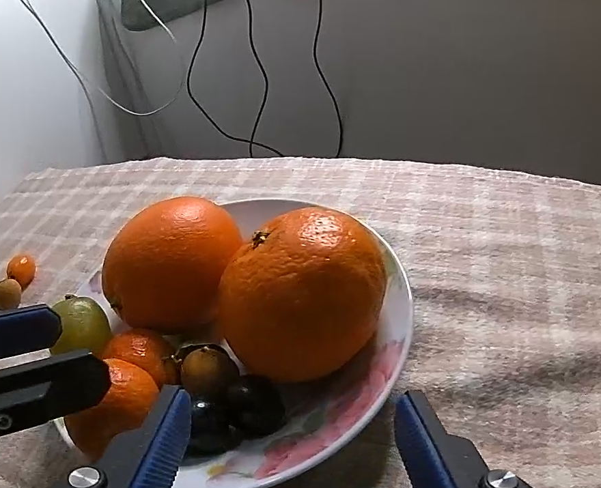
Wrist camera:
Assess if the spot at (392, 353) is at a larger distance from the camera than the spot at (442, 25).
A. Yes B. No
B
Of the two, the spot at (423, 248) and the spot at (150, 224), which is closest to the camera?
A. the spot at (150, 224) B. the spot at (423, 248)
A
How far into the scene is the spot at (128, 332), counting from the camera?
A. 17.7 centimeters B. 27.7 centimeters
A
